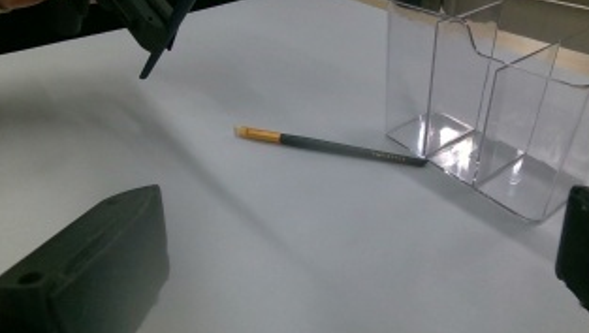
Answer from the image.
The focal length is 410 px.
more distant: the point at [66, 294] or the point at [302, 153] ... point at [302, 153]
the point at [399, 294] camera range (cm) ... 19.4
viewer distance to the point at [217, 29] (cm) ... 54.2
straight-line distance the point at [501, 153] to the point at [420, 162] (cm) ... 6.1
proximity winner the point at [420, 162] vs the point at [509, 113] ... point at [509, 113]
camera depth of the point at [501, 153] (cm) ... 21.6
